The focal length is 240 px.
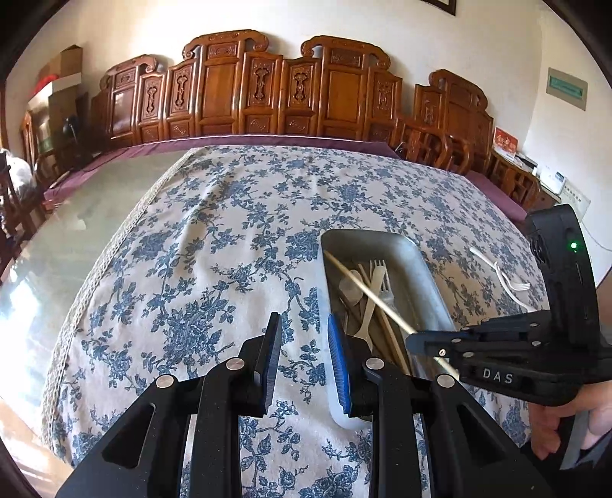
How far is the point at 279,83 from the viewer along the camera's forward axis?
102.6 cm

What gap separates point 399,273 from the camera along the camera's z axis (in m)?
0.298

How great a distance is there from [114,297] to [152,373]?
0.126 m

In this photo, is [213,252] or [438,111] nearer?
[213,252]

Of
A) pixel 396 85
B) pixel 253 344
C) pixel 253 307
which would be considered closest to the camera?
pixel 253 344

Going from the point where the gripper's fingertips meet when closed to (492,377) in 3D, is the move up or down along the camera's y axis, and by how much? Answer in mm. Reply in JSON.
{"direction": "down", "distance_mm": 32}

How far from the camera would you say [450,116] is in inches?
43.70

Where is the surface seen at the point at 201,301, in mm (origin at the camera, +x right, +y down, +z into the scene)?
(-118, 46, 244)

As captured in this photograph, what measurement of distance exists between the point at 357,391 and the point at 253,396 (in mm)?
35

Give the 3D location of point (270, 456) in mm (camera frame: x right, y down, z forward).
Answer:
(-29, 159, 141)

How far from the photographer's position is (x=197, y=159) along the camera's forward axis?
0.546 metres

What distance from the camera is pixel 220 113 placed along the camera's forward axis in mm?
1085

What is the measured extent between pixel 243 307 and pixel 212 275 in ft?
0.206

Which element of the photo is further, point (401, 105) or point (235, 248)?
point (401, 105)

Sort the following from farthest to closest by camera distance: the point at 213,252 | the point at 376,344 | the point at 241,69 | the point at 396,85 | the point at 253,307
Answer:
the point at 396,85
the point at 241,69
the point at 213,252
the point at 253,307
the point at 376,344

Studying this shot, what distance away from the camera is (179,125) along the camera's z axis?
1083 mm

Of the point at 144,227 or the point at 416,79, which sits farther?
the point at 416,79

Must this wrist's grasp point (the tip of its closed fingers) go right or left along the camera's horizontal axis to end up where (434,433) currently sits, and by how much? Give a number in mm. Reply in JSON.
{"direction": "right", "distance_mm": 38}

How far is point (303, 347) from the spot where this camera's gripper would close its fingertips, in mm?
102

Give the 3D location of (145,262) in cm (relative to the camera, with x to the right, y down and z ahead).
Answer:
(-22.5, 0.2, 27.6)

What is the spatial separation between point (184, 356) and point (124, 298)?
0.404ft

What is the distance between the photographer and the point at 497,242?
41.2 cm

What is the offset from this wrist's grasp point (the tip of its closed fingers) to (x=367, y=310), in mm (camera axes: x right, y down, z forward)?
(65, 18, 107)

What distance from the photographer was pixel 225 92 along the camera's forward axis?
102.3cm

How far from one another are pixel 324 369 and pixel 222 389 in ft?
0.515

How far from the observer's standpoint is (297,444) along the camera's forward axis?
151 millimetres

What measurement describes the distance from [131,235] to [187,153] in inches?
15.55
